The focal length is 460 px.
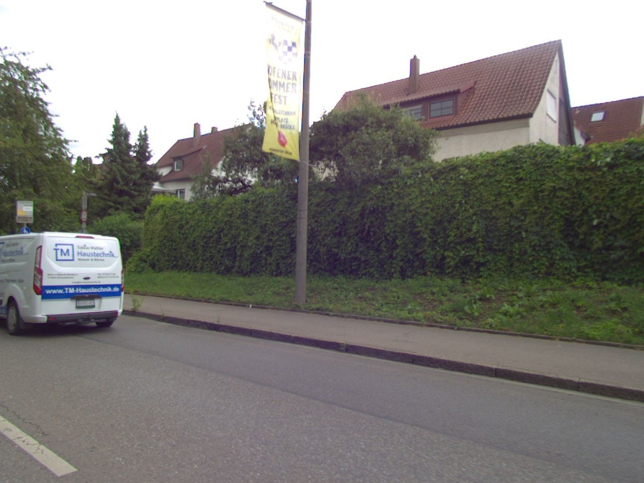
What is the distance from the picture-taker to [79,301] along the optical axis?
7.70m

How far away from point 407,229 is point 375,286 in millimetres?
1661

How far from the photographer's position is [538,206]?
1030 cm

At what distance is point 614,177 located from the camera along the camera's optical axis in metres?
9.62

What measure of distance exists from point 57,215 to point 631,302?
30258 millimetres

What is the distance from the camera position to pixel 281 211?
14.9 meters

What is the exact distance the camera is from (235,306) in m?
12.9

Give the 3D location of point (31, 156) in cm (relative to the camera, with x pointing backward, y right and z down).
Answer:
(-2760, -1795, -512)

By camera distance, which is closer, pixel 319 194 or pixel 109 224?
pixel 319 194

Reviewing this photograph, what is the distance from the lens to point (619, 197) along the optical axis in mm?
9609

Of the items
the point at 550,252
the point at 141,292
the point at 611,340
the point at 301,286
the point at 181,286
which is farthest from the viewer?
the point at 181,286

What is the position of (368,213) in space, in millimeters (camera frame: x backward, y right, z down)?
(-12834, 1274, -754)

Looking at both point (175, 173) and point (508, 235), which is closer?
point (508, 235)

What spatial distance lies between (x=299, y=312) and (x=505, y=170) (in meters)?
5.80

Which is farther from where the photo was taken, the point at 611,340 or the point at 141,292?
the point at 141,292

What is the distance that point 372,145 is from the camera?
41.2ft

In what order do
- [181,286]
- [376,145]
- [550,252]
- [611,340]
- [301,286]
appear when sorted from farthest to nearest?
[181,286], [376,145], [301,286], [550,252], [611,340]

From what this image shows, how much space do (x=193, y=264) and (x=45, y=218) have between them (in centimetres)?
1564

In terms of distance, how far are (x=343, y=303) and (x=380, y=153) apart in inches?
165

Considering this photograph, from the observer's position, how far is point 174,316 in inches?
427

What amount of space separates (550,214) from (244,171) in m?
14.1

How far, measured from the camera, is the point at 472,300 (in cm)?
1003

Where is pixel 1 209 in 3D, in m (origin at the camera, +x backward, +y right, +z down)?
(-26.30, -18.97, -1.83)
